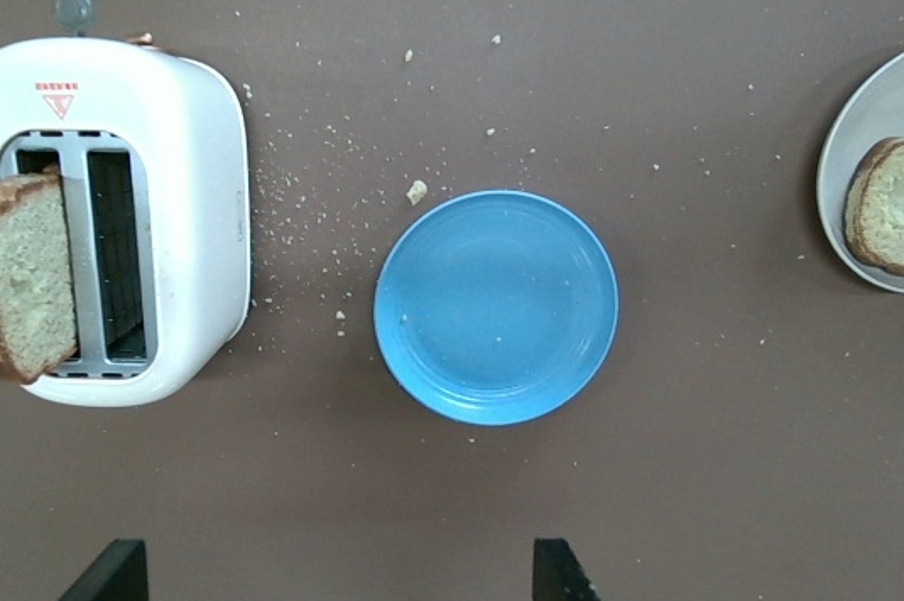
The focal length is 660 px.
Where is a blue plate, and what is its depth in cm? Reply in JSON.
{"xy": [497, 299], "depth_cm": 54.6}
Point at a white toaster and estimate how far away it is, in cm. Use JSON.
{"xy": [139, 125], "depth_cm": 36.7}
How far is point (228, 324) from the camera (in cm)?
49.6
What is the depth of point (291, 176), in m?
0.529
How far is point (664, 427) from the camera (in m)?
0.580
